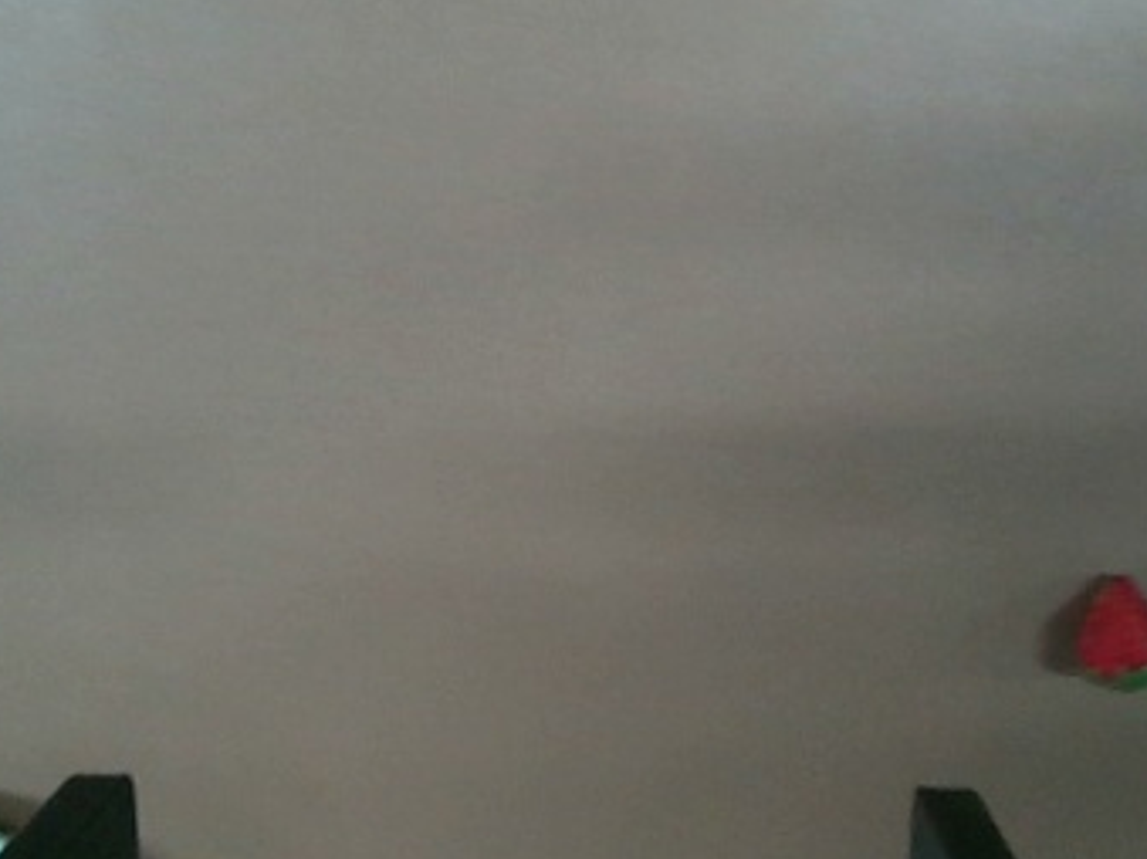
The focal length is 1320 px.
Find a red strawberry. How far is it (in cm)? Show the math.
Pixel: (1121, 630)
Opposite edges: (1123, 576), (1123, 688)
Size in pixels = 688 - 576 = 112 px
True size: about 4.0 cm
Depth = focal length * true size / size in pixels = 1320 * 4.0 / 112 = 47.1 cm
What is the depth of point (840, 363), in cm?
42.4
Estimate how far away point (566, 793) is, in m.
0.44
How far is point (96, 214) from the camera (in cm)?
38.8
